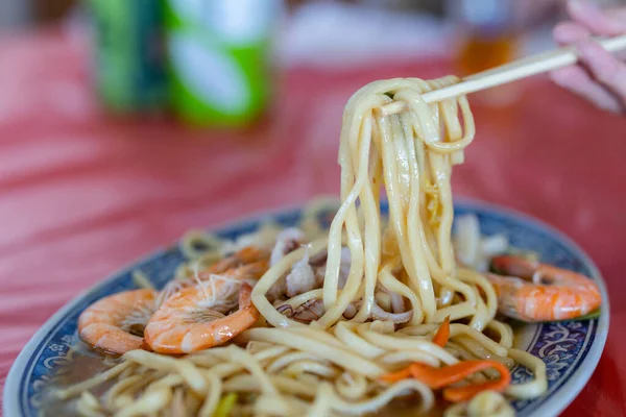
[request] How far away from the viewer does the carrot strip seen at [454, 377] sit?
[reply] 42.9cm
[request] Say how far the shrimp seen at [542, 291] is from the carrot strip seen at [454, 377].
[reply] 8.6cm
